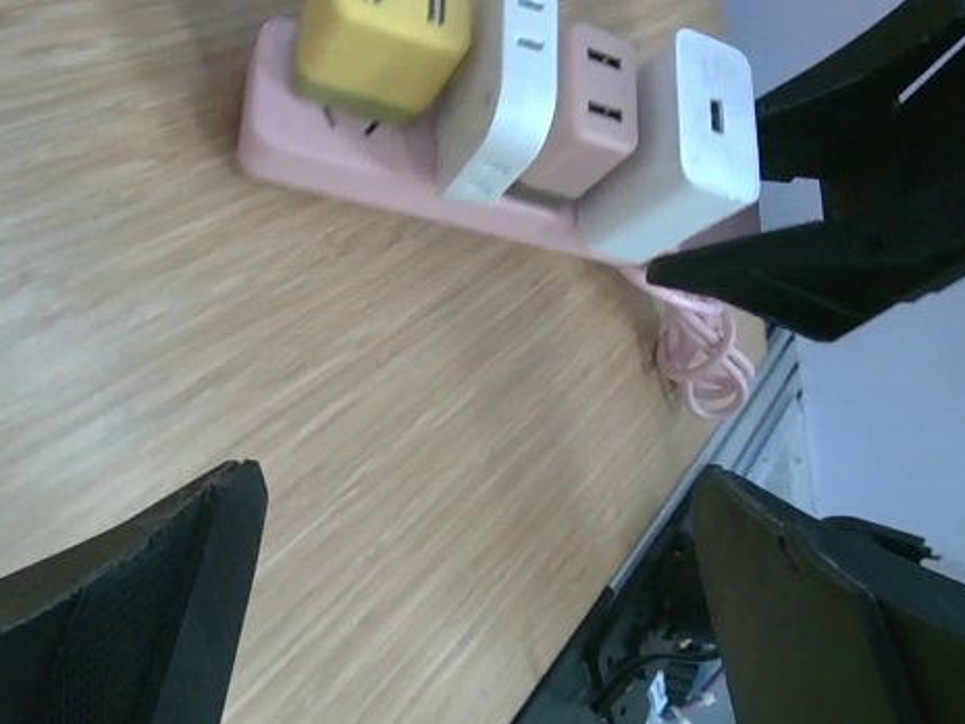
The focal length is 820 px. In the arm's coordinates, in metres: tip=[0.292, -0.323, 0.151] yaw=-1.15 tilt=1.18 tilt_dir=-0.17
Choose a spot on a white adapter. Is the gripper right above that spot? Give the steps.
White adapter: pixel (496, 111)
Going straight down, the gripper lands at: (93, 451)
Error right in the image ≈ 0.054 m
Error up in the image ≈ 0.090 m
Image right, in the arm's axes = (cos(yaw), sin(yaw)) = (cos(-1.15), sin(-1.15)) = (0.408, -0.913)
Image up, in the arm's axes = (-sin(yaw), cos(yaw)) = (0.913, 0.408)
Move = error right × image right + error up × image up = 0.054 × (0.408, -0.913) + 0.090 × (0.913, 0.408) = (0.104, -0.013) m
New position = tip + move = (0.292, -0.323) + (0.104, -0.013) = (0.396, -0.336) m
Distance to move = √(0.104² + (-0.013)²) = 0.105 m
Lined up (within 0.02 m)? 0.105 ≥ 0.02, so no
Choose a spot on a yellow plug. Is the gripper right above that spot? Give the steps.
Yellow plug: pixel (383, 28)
Going straight down, the gripper lands at: (93, 451)
Error right in the image ≈ 0.036 m
Error up in the image ≈ 0.111 m
Image right, in the arm's axes = (cos(yaw), sin(yaw)) = (cos(-1.15), sin(-1.15)) = (0.408, -0.913)
Image up, in the arm's axes = (-sin(yaw), cos(yaw)) = (0.913, 0.408)
Move = error right × image right + error up × image up = 0.036 × (0.408, -0.913) + 0.111 × (0.913, 0.408) = (0.116, 0.012) m
New position = tip + move = (0.292, -0.323) + (0.116, 0.012) = (0.408, -0.311) m
Distance to move = √(0.116² + 0.012²) = 0.117 m
Lined up (within 0.02 m)? 0.117 ≥ 0.02, so no
